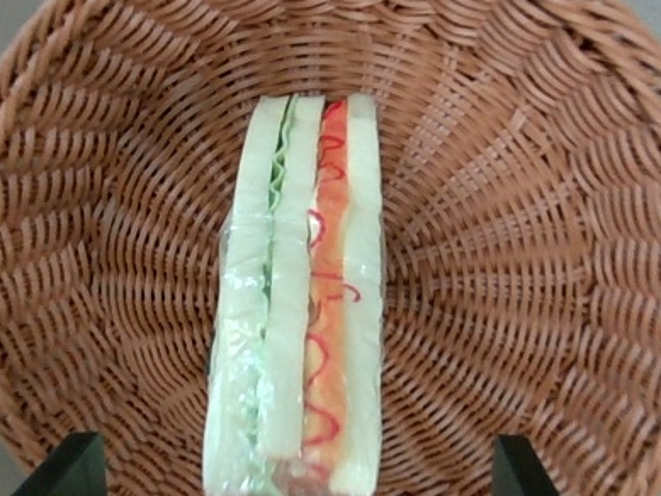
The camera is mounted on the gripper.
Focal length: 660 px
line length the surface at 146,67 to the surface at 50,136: 2 inches
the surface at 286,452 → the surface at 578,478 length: 6 inches
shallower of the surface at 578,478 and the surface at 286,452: the surface at 286,452
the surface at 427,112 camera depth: 10 inches
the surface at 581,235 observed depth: 11 inches
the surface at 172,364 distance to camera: 12 inches
